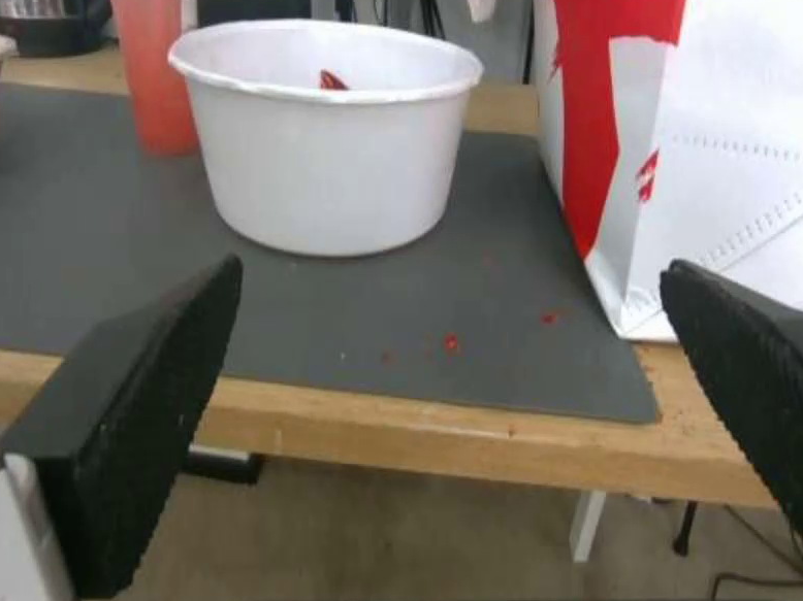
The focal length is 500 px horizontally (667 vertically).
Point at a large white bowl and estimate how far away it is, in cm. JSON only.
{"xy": [320, 172], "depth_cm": 32.1}
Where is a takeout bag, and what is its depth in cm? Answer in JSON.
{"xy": [718, 40], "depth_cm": 24.7}
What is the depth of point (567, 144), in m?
0.339
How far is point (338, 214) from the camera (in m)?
0.338
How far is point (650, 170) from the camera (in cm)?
27.2
